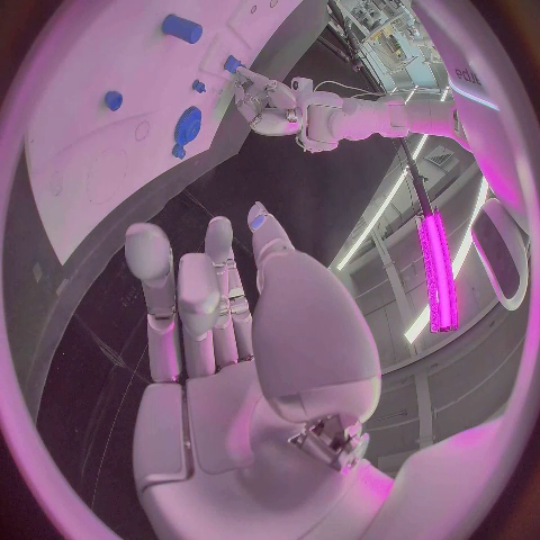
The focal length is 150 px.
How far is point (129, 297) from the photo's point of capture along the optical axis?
1.735 ft

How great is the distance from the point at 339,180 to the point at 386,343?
2.387 metres

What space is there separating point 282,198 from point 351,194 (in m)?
0.621

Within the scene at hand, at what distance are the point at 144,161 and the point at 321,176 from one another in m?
1.147

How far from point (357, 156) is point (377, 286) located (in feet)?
6.261

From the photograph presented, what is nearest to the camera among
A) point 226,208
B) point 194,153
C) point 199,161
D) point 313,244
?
point 194,153

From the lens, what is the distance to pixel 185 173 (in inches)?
13.14

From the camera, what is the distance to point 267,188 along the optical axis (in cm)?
101.2

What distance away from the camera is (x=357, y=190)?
111.0 cm

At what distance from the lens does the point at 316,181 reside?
1040 millimetres

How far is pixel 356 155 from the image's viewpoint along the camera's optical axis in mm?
988

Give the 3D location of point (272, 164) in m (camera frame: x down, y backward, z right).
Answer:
(-0.578, -0.950, 0.055)

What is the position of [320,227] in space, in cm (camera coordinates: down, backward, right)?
(-27.9, -120.0, 46.1)

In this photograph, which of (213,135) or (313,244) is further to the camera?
(313,244)

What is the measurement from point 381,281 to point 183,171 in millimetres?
2871

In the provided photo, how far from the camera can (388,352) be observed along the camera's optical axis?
6.446 ft

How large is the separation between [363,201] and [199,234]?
1377 millimetres

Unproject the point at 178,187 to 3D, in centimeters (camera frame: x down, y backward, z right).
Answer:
(-17.6, -34.3, -23.1)

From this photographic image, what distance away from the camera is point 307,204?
1.103m

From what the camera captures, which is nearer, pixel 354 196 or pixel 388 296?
pixel 354 196

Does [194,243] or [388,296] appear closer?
[194,243]

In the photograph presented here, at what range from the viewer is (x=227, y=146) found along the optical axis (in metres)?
0.511

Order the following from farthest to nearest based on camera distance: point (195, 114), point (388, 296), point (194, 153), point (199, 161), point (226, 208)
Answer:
1. point (388, 296)
2. point (226, 208)
3. point (199, 161)
4. point (194, 153)
5. point (195, 114)
